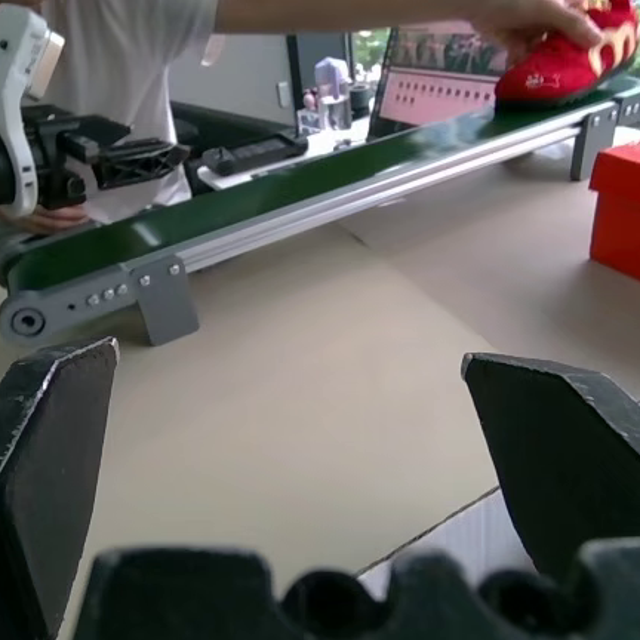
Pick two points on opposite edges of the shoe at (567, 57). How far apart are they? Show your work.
Physical size ≈ 6.8 cm
Opposite edges: (548, 34), (594, 89)
Apparent size = √((594 − 548)² + (89 − 34)²) = 72 px
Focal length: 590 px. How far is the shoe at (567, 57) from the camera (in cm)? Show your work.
Depth = focal length × physical size / apparent size = 590 × 6.8 / 72 = 55.7 cm
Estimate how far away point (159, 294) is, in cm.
43.2
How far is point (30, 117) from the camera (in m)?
0.398
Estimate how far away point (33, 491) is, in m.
0.064
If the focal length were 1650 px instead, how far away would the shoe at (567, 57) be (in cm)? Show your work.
Depth = focal length × physical size / apparent size = 1650 × 6.8 / 72 = 155.8 cm
